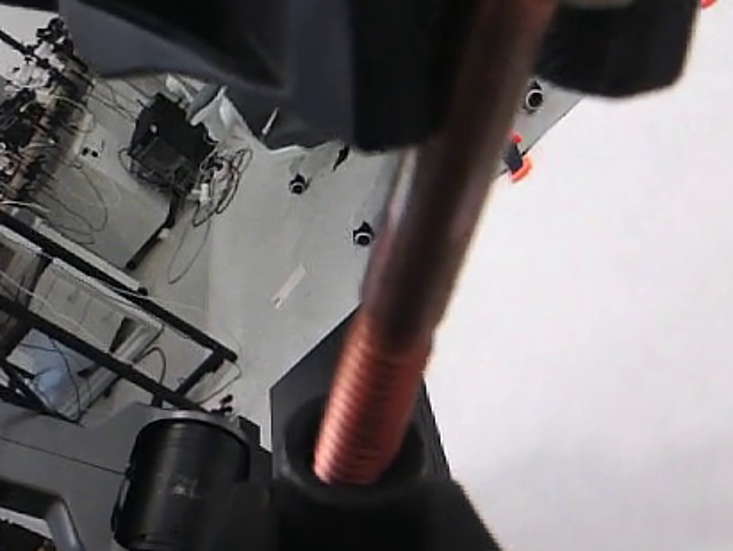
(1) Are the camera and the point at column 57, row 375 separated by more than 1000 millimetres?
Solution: Yes.
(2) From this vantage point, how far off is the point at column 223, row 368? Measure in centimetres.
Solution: 282.6 centimetres.
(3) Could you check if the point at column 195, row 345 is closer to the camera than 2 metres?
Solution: No.
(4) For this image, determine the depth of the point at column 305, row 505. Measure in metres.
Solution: 0.098 metres.
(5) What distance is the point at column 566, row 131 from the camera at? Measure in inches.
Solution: 25.2 inches.
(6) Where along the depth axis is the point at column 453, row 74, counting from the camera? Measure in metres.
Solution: 0.072 metres.
